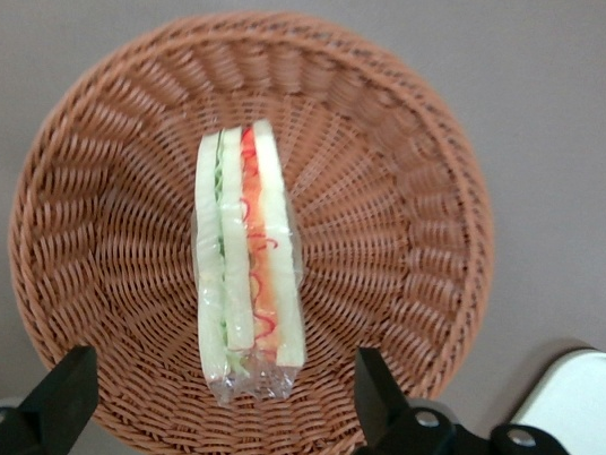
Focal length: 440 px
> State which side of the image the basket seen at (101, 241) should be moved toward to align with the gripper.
right
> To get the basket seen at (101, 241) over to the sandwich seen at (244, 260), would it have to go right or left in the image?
right
